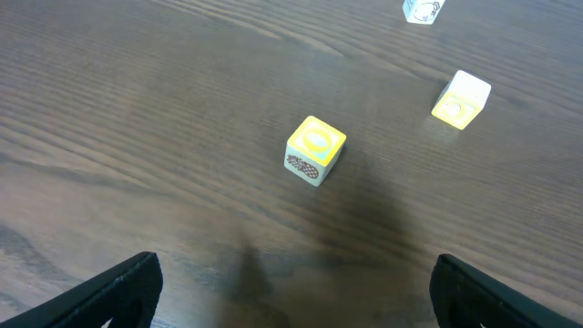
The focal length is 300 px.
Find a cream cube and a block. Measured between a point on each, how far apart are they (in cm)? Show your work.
Cream cube: pixel (422, 15), depth ≈ 31.5 cm
Block: pixel (316, 140), depth ≈ 19.2 cm
Offset across the image ≈ 19.1 cm
Depth offset = 31.5 − 19.2 = 12.3 cm
Distance = √(offset across the image² + depth offset²) = √(19.1² + 12.3²) = 22.7 cm
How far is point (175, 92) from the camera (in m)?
0.239
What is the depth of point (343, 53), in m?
0.286
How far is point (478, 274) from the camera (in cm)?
7.7
